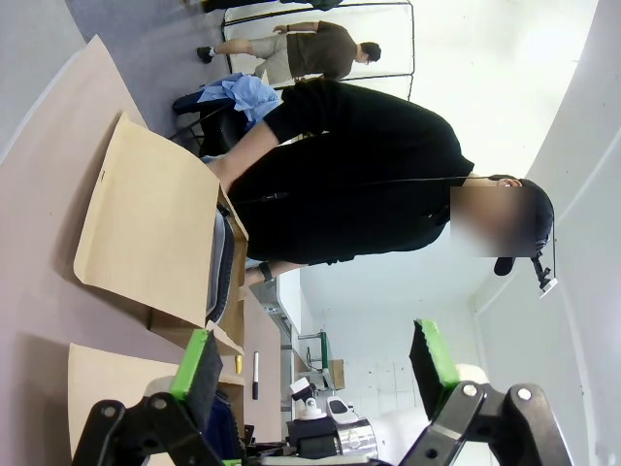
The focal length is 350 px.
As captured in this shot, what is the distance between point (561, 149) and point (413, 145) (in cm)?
277.6

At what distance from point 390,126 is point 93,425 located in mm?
795

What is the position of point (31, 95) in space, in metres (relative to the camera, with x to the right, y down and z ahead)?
(-0.905, -0.463, 0.813)

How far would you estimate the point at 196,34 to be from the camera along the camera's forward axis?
2242 mm

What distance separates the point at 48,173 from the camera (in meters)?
0.27

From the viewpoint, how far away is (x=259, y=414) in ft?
2.90

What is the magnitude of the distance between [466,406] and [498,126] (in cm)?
341.5

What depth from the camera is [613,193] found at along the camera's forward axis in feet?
6.18

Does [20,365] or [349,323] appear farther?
[349,323]

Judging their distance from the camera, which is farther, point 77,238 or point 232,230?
point 232,230

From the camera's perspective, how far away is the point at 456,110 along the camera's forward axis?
2792mm

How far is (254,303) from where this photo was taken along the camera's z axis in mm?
974

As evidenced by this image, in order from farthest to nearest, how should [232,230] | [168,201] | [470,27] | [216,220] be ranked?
[470,27] > [232,230] > [216,220] > [168,201]

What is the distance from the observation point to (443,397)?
9.8 centimetres

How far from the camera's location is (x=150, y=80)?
5.498 ft

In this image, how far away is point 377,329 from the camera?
3.79m

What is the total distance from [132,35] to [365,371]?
353.5 centimetres

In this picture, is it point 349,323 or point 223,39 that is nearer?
point 223,39

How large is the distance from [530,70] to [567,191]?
1.10m

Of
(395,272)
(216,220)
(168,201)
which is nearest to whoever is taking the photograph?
(168,201)

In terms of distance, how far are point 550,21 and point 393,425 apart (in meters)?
3.08

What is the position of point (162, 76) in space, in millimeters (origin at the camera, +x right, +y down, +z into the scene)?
(-873, -957, 1802)

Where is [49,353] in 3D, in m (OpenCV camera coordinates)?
(-0.240, 0.106, 0.248)
